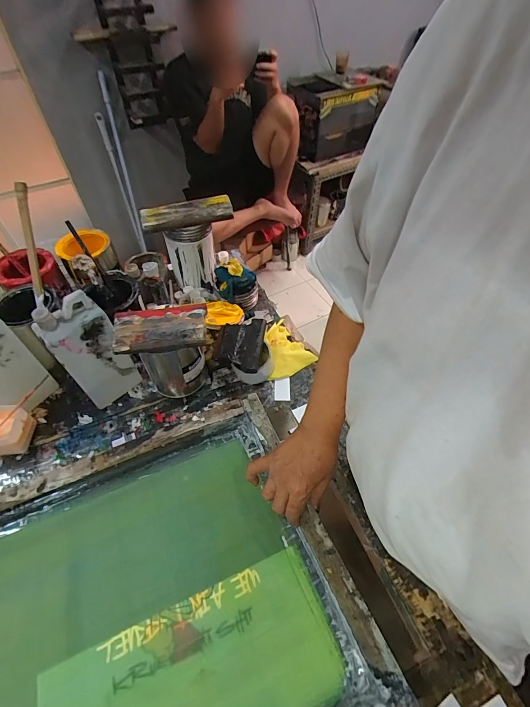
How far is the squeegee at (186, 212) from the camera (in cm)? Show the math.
Opposite edges: (141, 222), (232, 207)
Physical span ~ 20.0 cm
Span in the image = sqrt((232 - 141)**2 + (222 - 207)**2) = 92 px
Focal length ~ 340 px
Distance from the camera = focal length * physical span / span in the image = 340 * 20.0 / 92 = 73.9 cm
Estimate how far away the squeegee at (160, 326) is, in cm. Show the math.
Opposite edges: (115, 336), (206, 324)
Physical span ~ 14.9 cm
Span in the image = sqrt((206 - 115)**2 + (336 - 324)**2) = 92 px
Distance from the camera = focal length * physical span / span in the image = 340 * 14.9 / 92 = 55.1 cm
